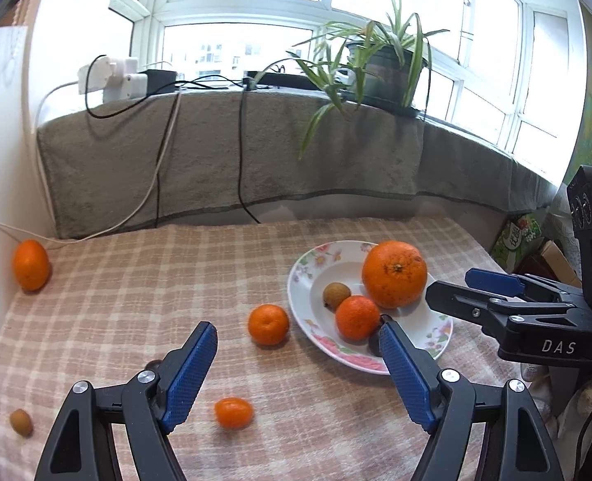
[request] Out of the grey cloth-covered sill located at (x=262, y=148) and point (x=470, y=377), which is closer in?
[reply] point (x=470, y=377)
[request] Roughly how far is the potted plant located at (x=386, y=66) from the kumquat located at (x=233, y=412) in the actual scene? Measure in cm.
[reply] 47.9 centimetres
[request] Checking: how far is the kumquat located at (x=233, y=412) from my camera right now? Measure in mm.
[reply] 143 millimetres
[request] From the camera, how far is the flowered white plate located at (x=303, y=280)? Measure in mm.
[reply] 257 millimetres
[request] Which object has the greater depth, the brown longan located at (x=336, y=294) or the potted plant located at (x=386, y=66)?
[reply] the potted plant
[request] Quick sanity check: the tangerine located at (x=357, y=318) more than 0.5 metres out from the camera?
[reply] no
